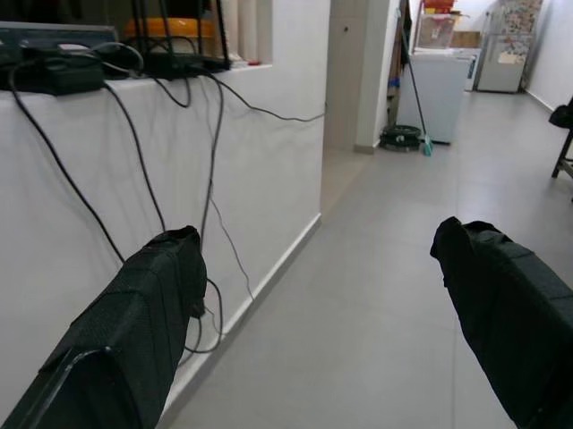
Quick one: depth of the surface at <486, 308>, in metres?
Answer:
0.079 meters
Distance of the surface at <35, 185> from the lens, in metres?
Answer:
0.505 meters
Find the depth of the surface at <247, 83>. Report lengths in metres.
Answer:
0.952 meters
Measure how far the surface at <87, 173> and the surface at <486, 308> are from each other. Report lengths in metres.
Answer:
0.611 meters
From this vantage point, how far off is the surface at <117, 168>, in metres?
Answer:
0.622 meters
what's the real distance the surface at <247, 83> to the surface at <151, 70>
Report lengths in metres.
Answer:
0.329 meters
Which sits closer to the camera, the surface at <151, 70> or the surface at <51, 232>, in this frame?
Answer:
the surface at <51, 232>
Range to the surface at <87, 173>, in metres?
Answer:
0.572 meters
